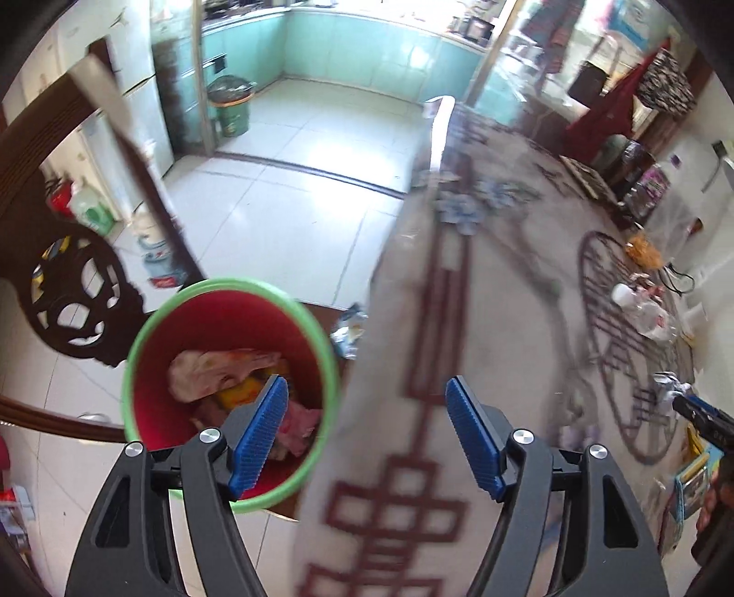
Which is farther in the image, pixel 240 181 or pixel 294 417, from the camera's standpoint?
pixel 240 181

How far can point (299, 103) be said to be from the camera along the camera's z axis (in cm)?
164.8

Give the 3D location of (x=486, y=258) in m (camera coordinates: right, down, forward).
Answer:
(0.123, -0.052, 0.269)

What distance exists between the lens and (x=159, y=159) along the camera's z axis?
1046mm

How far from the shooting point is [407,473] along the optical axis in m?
0.17

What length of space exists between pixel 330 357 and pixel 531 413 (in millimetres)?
200

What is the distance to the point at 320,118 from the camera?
5.178 ft

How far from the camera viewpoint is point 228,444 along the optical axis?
7.1cm

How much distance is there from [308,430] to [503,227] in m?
0.36

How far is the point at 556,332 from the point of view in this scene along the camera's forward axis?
25.1 cm

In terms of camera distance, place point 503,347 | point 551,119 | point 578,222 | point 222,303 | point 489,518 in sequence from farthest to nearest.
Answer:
point 551,119 > point 578,222 > point 222,303 > point 503,347 > point 489,518

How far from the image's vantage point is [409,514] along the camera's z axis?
15.8 centimetres

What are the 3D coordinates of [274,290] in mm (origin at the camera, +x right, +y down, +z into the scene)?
(-98, -20, 286)

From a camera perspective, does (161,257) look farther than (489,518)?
Yes

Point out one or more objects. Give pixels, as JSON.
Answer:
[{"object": "plastic bottle", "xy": [647, 312]}, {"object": "carved wooden chair", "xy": [69, 303]}, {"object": "crumpled wrapper", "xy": [349, 329]}]

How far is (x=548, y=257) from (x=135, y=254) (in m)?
1.45

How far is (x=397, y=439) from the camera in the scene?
18.1 cm

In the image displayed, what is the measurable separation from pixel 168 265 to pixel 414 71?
7.722ft
